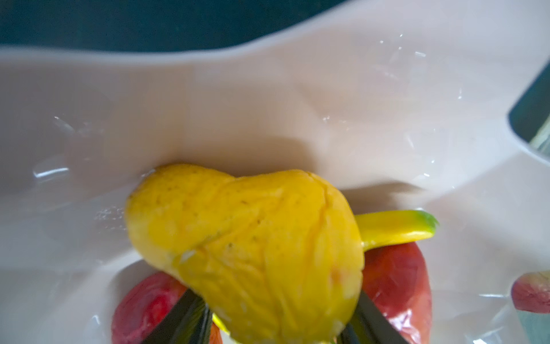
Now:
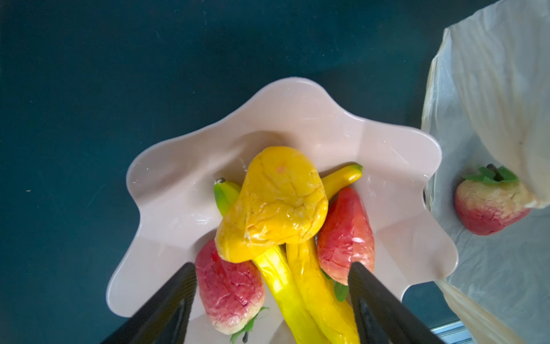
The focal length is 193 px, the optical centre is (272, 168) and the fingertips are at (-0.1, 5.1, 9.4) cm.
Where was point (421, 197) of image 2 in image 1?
[511, 285]
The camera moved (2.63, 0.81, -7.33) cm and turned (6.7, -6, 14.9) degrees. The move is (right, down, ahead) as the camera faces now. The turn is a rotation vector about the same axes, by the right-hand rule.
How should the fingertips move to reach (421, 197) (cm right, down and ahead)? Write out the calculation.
In image 1: (511, 285)
Lens distortion: small
With the camera's turn undone = (511, 285) rotated by (-6.7, 6, -14.9) degrees = (624, 254)
Parallax in x = 624 - 421 = 203 px
Pixels from centre = 624 - 272 = 352 px
Depth = (focal length · move right - pixels from centre · move ahead) / parallax = (193 · 2.63 - 352 · (-7.33)) / 203 = (507.59 - (-2580.16)) / 203 = 3087.75 / 203 = 15.2 cm
Right of the camera = (x - centre x) · depth / focal length = (421 - 272) · 15.2 / 193 = 11.7 cm
Down from the camera = (y - centre y) · depth / focal length = (197 - 168) · 15.2 / 193 = 2.3 cm
Offset = (right, down, depth) - fingertips = (11.7, 2.3, 15.2) - (-0.1, 5.1, 9.4) = (11.8, -2.8, 5.8) cm
Would closing now pinch that exact spot? no
